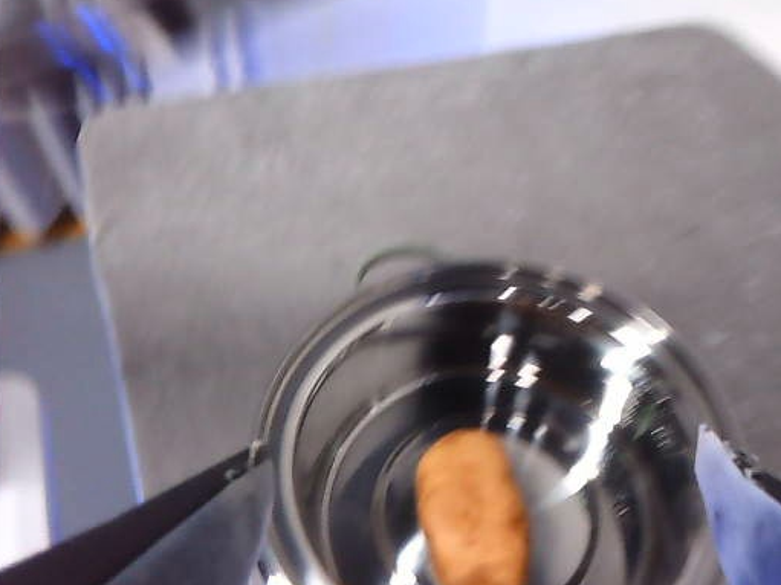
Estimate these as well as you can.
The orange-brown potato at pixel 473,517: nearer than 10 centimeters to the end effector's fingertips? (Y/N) N
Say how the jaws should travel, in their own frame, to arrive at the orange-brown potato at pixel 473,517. left by 1.0 centimeters, down by 16.6 centimeters, forward by 20.8 centimeters
